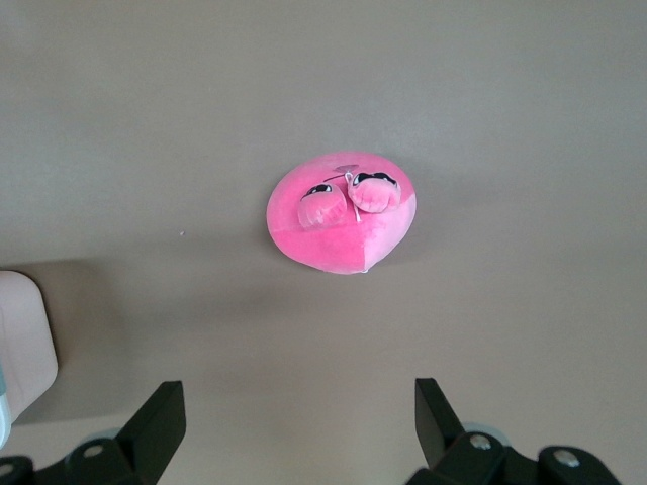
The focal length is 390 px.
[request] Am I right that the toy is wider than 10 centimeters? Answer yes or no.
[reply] Yes.
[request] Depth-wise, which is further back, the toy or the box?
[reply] The box.
